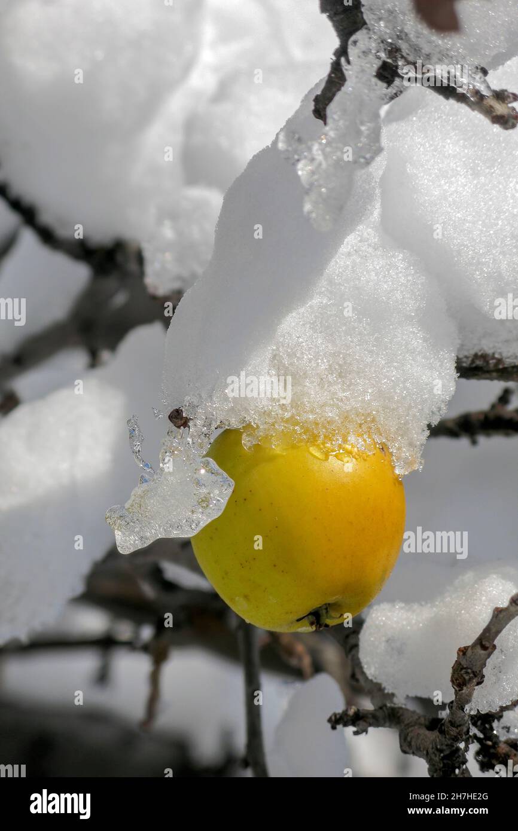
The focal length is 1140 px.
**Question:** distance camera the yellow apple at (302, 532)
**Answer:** About 0.344 m.

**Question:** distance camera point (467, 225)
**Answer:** About 0.386 m.

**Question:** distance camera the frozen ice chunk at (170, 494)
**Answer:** About 0.355 m.

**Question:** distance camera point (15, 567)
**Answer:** About 0.468 m.

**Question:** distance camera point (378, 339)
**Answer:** About 0.370 m.

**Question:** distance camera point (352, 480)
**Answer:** About 0.349 m.

